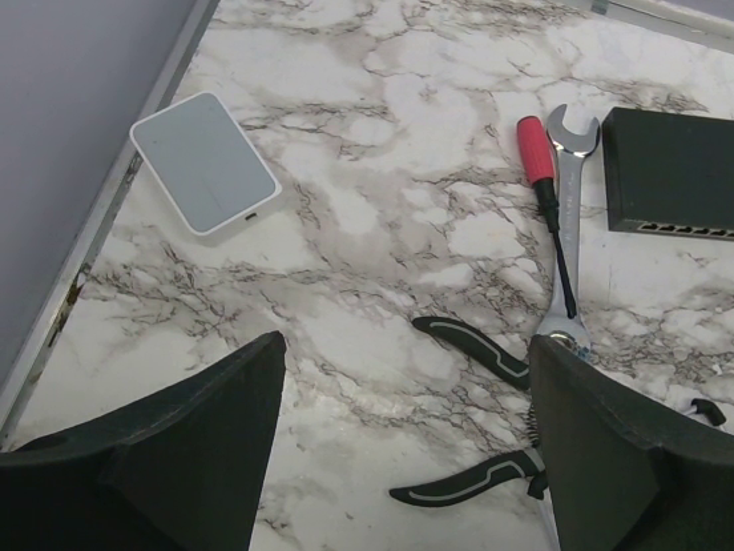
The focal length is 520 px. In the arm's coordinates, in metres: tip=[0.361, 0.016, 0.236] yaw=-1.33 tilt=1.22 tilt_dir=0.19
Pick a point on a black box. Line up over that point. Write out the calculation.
Black box: pixel (684, 175)
Going straight down, the gripper lands at: (379, 415)
Offset right in the image ≈ 0.234 m
Offset up in the image ≈ 0.184 m
Image right, in the arm's axes = (cos(yaw), sin(yaw)) = (cos(-1.33), sin(-1.33)) = (0.238, -0.971)
Image up, in the arm's axes = (-sin(yaw), cos(yaw)) = (0.971, 0.238)
Move = offset right × image right + offset up × image up = 0.234 × (0.238, -0.971) + 0.184 × (0.971, 0.238) = (0.234, -0.183) m
Goal = tip + move = (0.361, 0.016) + (0.234, -0.183) = (0.595, -0.167) m
Length of the move = √(0.234² + (-0.183)²) = 0.297 m
Lined up before the move (within 0.02 m)? 0.297 ≥ 0.02, so no
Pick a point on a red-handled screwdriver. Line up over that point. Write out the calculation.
Red-handled screwdriver: pixel (536, 148)
Going straight down, the gripper lands at: (379, 415)
Offset right in the image ≈ 0.117 m
Offset up in the image ≈ 0.204 m
Image right, in the arm's axes = (cos(yaw), sin(yaw)) = (cos(-1.33), sin(-1.33)) = (0.238, -0.971)
Image up, in the arm's axes = (-sin(yaw), cos(yaw)) = (0.971, 0.238)
Move = offset right × image right + offset up × image up = 0.117 × (0.238, -0.971) + 0.204 × (0.971, 0.238) = (0.226, -0.065) m
Goal = tip + move = (0.361, 0.016) + (0.226, -0.065) = (0.587, -0.049) m
Length of the move = √(0.226² + (-0.065)²) = 0.235 m
Lined up before the move (within 0.02 m)? 0.235 ≥ 0.02, so no
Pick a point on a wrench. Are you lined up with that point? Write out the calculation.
Wrench: pixel (575, 148)
Going straight down, the gripper lands at: (379, 415)
Offset right in the image ≈ 0.153 m
Offset up in the image ≈ 0.213 m
Image right, in the arm's axes = (cos(yaw), sin(yaw)) = (cos(-1.33), sin(-1.33)) = (0.238, -0.971)
Image up, in the arm's axes = (-sin(yaw), cos(yaw)) = (0.971, 0.238)
Move = offset right × image right + offset up × image up = 0.153 × (0.238, -0.971) + 0.213 × (0.971, 0.238) = (0.243, -0.098) m
Goal = tip + move = (0.361, 0.016) + (0.243, -0.098) = (0.604, -0.082) m
Length of the move = √(0.243² + (-0.098)²) = 0.262 m
Lined up (within 0.02 m)? 0.262 ≥ 0.02, so no
